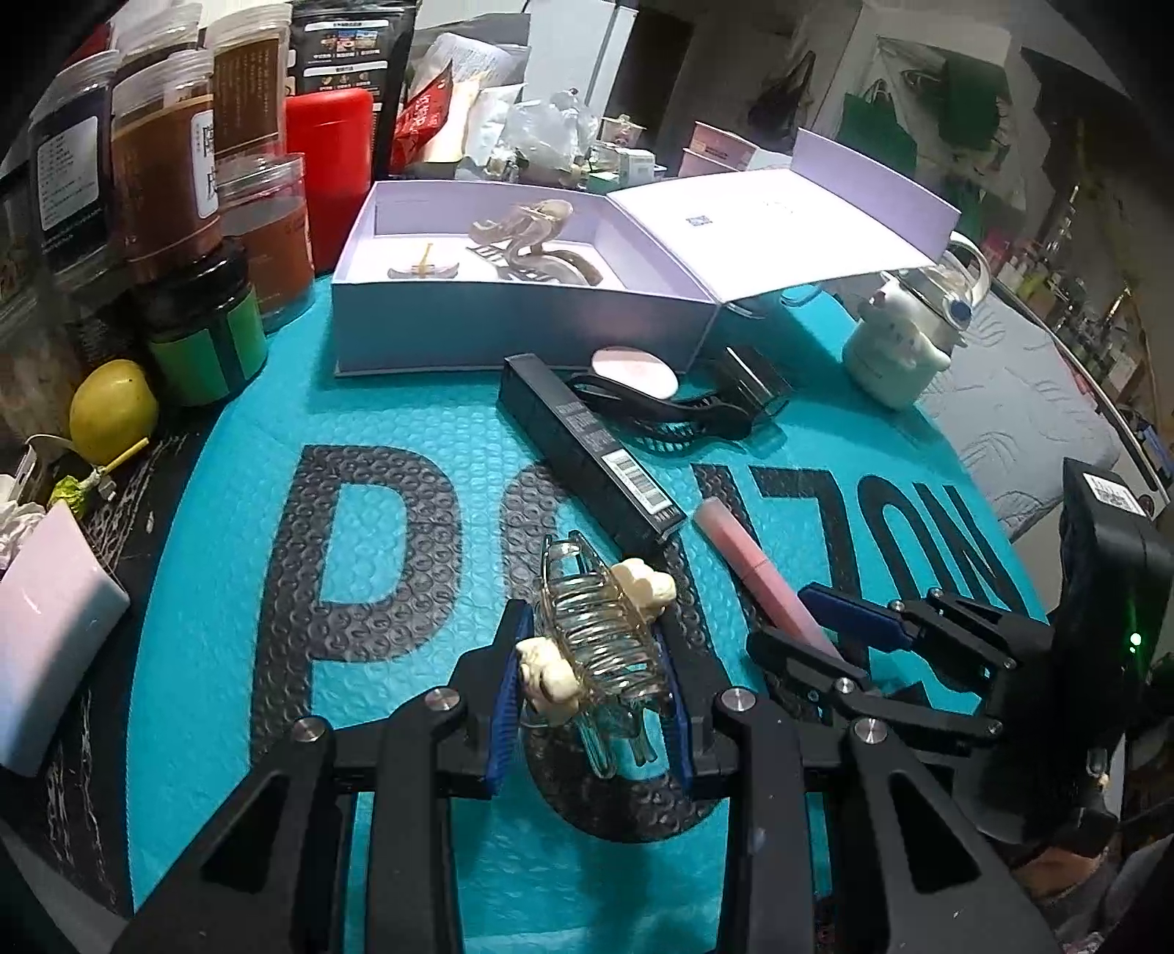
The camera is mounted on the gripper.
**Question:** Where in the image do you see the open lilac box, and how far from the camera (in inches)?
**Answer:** (514, 323), 9 inches

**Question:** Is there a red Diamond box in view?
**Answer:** No

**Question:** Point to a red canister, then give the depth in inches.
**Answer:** (327, 162), 9 inches

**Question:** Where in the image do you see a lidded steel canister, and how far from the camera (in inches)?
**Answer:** I'd need a view that shows the lidded steel canister, and this one doesn't.

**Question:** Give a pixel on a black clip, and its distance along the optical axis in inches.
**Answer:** (661, 412), 9 inches

